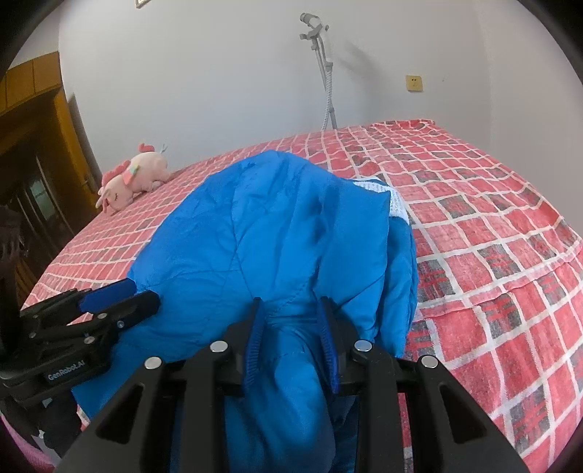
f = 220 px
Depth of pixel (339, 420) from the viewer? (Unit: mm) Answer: 85
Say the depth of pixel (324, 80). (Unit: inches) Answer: 29.9
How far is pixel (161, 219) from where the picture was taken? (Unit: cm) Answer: 41.6
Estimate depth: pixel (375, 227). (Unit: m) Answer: 0.116
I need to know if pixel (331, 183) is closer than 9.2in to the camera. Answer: Yes
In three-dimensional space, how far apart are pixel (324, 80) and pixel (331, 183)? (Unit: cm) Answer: 91.9
